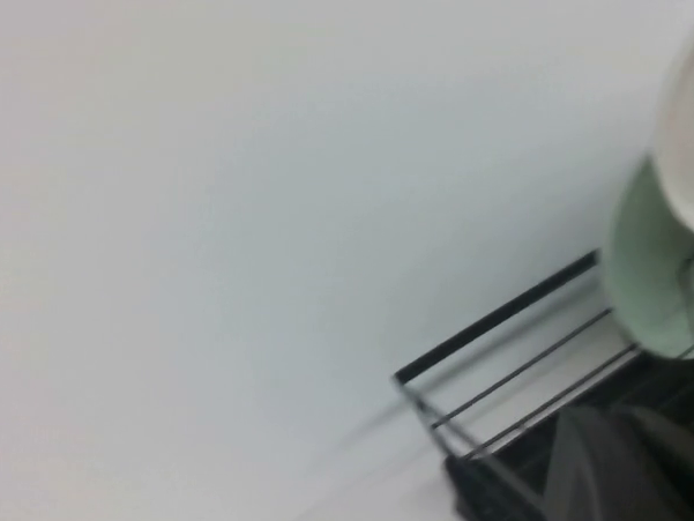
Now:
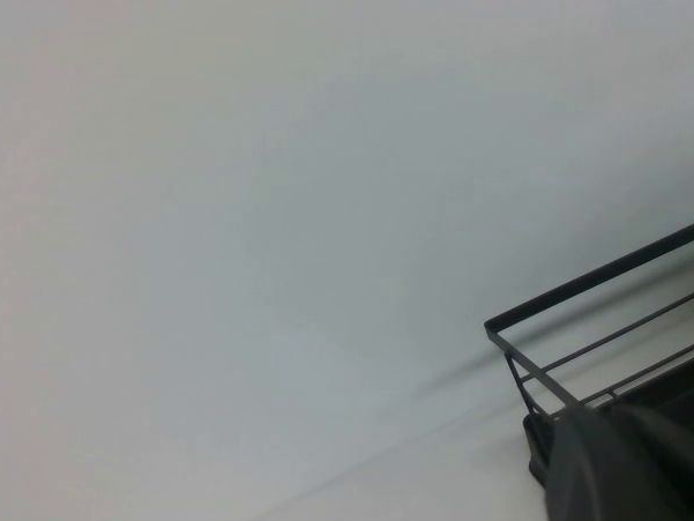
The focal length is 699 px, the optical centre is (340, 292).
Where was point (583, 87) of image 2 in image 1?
[462, 143]
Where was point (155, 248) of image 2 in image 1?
[55, 334]
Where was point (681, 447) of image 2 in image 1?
on the gripper
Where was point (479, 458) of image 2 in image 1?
[403, 504]
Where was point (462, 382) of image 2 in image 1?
[380, 431]
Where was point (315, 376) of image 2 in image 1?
[234, 442]
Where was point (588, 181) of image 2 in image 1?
[476, 229]
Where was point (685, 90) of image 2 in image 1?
[555, 139]
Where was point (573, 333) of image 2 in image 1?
[480, 371]
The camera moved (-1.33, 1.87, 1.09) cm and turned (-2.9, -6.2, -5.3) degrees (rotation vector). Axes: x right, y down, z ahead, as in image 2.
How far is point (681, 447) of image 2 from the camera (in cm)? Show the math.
Match in image 1: it moves with the camera, so can't triangulate
Estimated depth ≈ 9.5 cm
